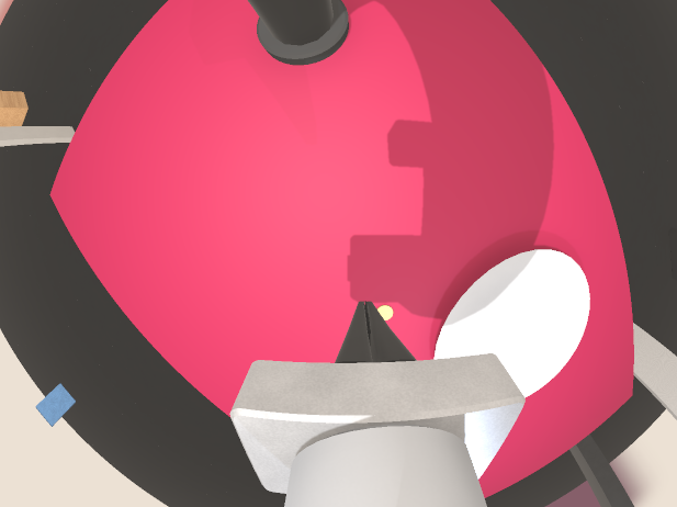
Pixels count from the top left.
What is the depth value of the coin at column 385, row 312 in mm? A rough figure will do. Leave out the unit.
294
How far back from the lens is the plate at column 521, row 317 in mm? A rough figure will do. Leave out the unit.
285
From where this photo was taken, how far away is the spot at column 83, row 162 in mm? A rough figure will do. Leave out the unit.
266
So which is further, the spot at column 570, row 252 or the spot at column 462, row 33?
spot at column 570, row 252
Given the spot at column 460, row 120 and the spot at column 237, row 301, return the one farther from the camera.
spot at column 237, row 301
